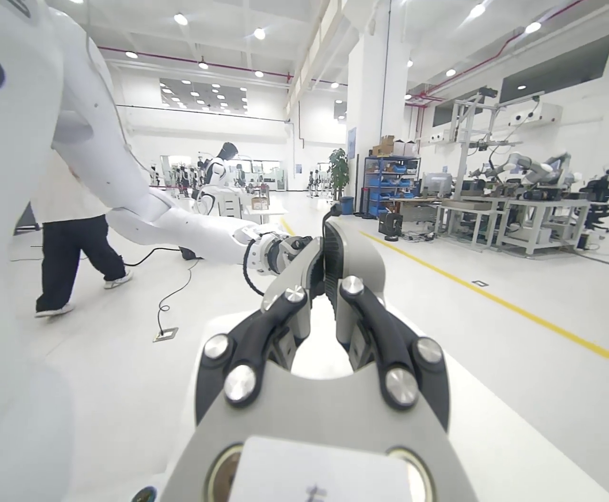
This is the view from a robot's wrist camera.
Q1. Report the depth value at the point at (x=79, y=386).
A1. About 113.4 centimeters.

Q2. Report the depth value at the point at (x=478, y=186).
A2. About 379.2 centimeters.

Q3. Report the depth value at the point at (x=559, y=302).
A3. About 194.1 centimeters.

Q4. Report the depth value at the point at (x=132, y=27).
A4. About 465.5 centimeters.

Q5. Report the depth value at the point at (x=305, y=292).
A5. About 8.7 centimeters.

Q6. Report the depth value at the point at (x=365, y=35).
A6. About 413.5 centimeters.

